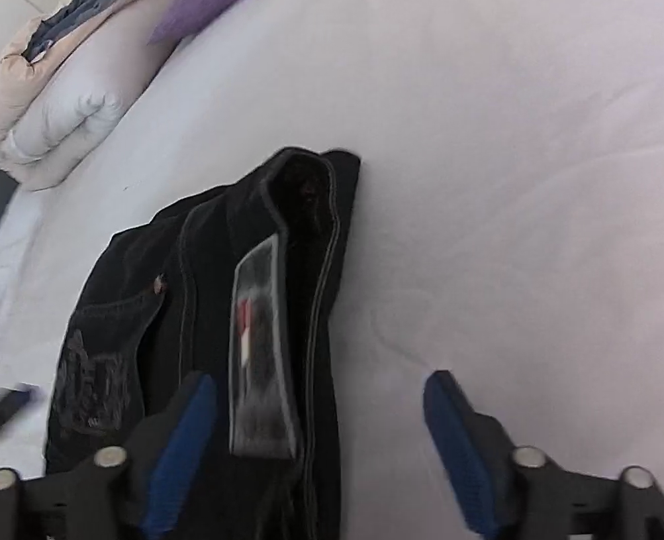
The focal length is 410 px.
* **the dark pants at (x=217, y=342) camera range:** 19.8 cm
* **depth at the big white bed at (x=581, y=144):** 16.3 cm
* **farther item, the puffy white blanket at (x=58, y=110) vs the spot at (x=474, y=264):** the puffy white blanket at (x=58, y=110)
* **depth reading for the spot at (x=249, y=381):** 16.1 cm
